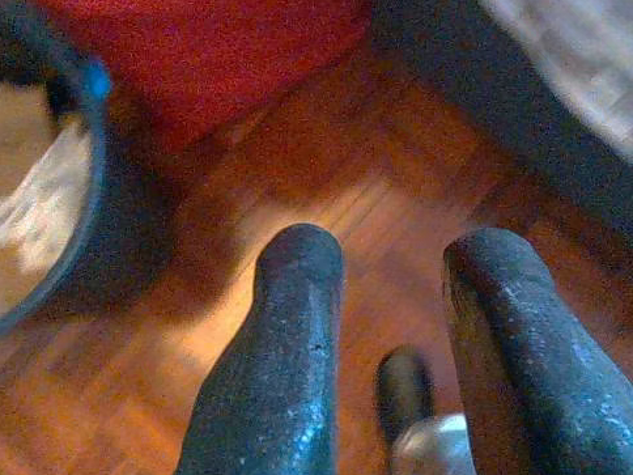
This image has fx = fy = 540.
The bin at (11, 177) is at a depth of 57.8 cm.
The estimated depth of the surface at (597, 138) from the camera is 49.3 cm.
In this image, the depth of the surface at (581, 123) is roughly 49.1 cm.
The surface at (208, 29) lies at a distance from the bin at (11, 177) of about 26.8 cm.
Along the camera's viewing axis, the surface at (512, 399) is 6.3 cm out.
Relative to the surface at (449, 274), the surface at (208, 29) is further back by 41.5 cm.
